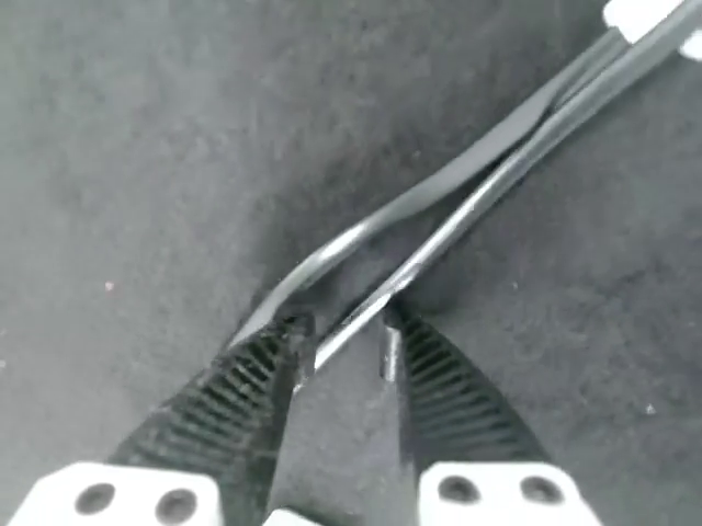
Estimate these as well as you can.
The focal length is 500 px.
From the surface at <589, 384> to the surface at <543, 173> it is 2.3 inches.
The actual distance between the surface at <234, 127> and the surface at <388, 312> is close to 2.3 inches.
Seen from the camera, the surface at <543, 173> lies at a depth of 4.3 inches.
